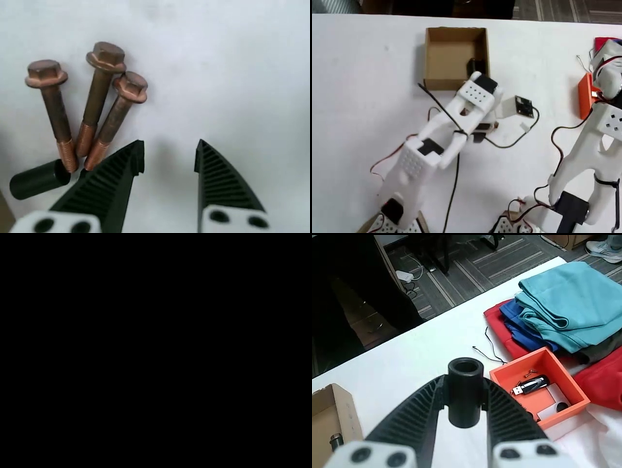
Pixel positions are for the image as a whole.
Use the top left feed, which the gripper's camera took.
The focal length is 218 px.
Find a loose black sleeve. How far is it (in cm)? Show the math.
Position in the image: (36, 179)
Edges: (34, 168), (43, 192)
Size in the image = √((43 − 34)² + (192 − 168)²) = 26 px
Actual size ≈ 1.7 cm
Depth = focal length × actual size ÷ size in the image = 218 × 1.7 ÷ 26 = 14.3 cm
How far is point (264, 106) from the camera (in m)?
0.147
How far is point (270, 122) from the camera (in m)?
0.152
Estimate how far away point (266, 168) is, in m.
0.172
